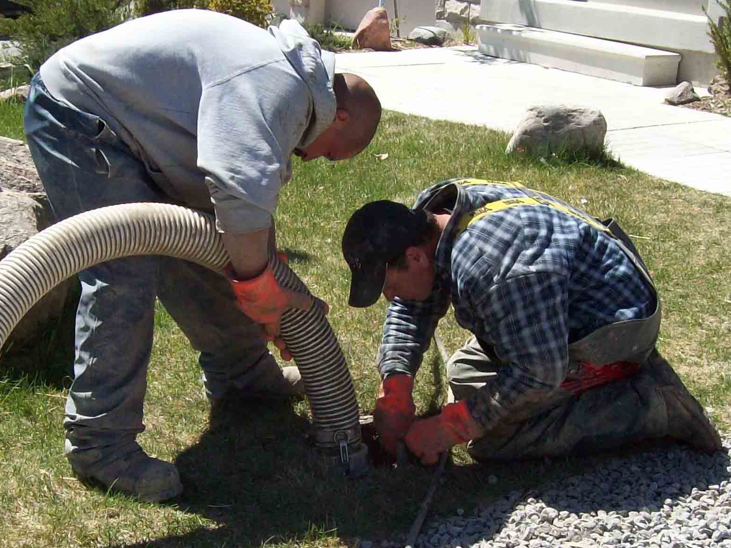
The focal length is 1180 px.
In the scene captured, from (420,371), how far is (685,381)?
1.03 metres

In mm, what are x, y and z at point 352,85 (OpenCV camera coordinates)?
(-40, -562, 3566)

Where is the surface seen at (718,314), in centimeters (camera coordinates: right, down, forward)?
(156, 18, 531)

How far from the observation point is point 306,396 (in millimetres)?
4340

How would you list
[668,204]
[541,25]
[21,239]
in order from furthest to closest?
[541,25], [668,204], [21,239]

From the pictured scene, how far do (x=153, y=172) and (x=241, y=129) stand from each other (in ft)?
1.92

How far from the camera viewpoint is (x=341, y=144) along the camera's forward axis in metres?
3.63

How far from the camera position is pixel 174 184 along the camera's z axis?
373cm

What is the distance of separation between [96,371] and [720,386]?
7.91 ft

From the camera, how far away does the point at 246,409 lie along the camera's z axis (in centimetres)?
442

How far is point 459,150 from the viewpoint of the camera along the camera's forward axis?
775cm

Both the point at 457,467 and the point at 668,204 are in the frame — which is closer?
the point at 457,467

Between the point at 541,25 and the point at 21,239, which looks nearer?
the point at 21,239

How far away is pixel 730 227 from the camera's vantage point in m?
6.47

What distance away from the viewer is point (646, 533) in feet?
11.8

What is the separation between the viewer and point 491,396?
366 cm

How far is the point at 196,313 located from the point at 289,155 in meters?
0.99

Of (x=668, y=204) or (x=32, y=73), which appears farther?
(x=32, y=73)

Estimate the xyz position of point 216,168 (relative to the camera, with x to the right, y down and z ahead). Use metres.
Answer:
(-0.40, -0.28, 3.19)

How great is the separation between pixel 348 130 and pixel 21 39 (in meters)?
6.73

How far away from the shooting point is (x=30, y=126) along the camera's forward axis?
3.70 meters

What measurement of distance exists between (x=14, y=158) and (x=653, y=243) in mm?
3221

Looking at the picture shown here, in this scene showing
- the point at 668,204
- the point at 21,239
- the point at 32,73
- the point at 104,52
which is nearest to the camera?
the point at 104,52
